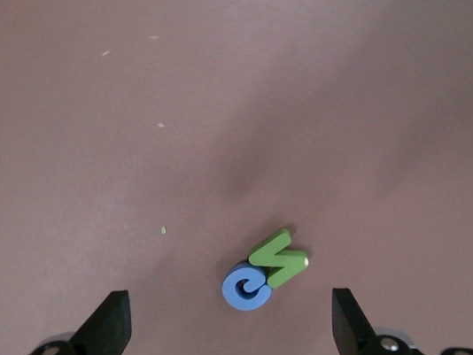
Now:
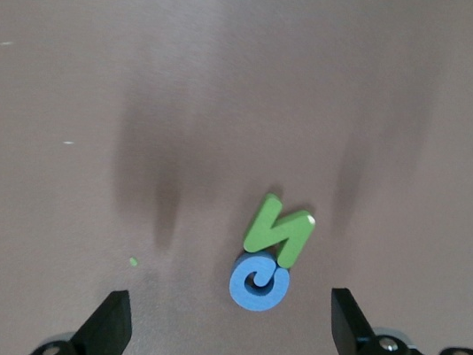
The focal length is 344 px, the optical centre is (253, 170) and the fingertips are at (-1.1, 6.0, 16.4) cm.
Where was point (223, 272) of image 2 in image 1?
[223, 268]
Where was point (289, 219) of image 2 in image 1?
[290, 254]
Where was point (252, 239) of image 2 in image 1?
[257, 255]
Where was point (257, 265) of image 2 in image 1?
[251, 275]
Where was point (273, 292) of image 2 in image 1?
[253, 300]
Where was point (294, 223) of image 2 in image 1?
[292, 258]
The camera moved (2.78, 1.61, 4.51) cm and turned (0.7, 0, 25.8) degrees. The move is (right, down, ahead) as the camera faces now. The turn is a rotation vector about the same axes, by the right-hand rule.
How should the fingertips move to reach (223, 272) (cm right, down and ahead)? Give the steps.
In image 1: (223, 268)
Lens distortion: small
Corrected for the turn = (223, 268) rotated by (-0.7, 0, -25.8) degrees = (270, 276)
Shift in x = 270 - 223 = 47 px
Pixels from centre = 270 - 253 = 17 px
Depth = (focal length * move right - pixels from centre * move ahead) / shift = (344 * 2.78 - 17 * 4.51) / 47 = (956.32 - 76.67) / 47 = 879.65 / 47 = 18.7 cm
Right of the camera = (x - centre x) * depth / focal length = (223 - 253) * 18.7 / 344 = -1.6 cm
Down from the camera = (y - centre y) * depth / focal length = (272 - 170) * 18.7 / 344 = 5.5 cm
From the fingertips = (right, down, depth) - fingertips = (-1.6, 5.5, 18.7) - (-1.1, 6.0, 16.4) = (-0.5, -0.5, 2.3) cm
Would the fingertips close on that exact spot? no
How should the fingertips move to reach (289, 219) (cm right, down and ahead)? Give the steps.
In image 1: (290, 254)
Lens distortion: small
Corrected for the turn = (290, 254) rotated by (-0.7, 0, -25.8) degrees = (324, 234)
Shift in x = 324 - 289 = 35 px
Pixels from centre = 324 - 253 = 71 px
Depth = (focal length * move right - pixels from centre * move ahead) / shift = (344 * 2.78 - 71 * 4.51) / 35 = (956.32 - 320.21) / 35 = 636.11 / 35 = 18.2 cm
Right of the camera = (x - centre x) * depth / focal length = (289 - 253) * 18.2 / 344 = 1.9 cm
Down from the camera = (y - centre y) * depth / focal length = (219 - 170) * 18.2 / 344 = 2.6 cm
From the fingertips = (right, down, depth) - fingertips = (1.9, 2.6, 18.2) - (-1.1, 6.0, 16.4) = (3.0, -3.4, 1.8) cm
Would the fingertips close on that exact spot? no
